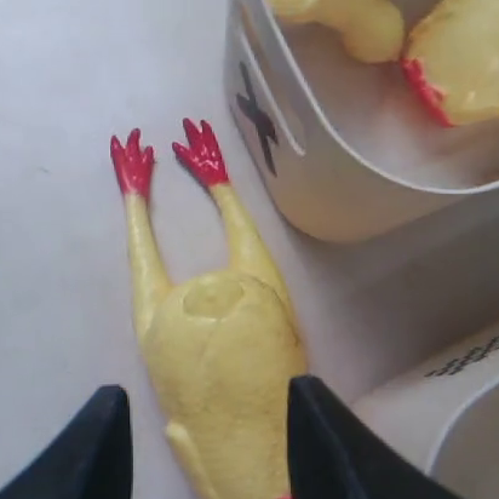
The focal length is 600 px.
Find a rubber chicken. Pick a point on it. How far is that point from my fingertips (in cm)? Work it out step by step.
Where the fingertips would meet: pixel (211, 431), depth ≈ 12.0 cm
Rubber chicken: pixel (223, 351), depth ≈ 27.9 cm
Forward = object depth - fingertip depth = 27.9 - 12.0 = 15.9 cm
Right of the fingertips ≈ 0.7 cm
Down from the fingertips ≈ 0.7 cm
Straight-line distance = √(forward² + right² + down²) = √(15.9² + 0.7² + 0.7²) = 15.9 cm
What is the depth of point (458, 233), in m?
0.37
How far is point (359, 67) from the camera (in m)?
0.38
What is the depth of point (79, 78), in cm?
37.2
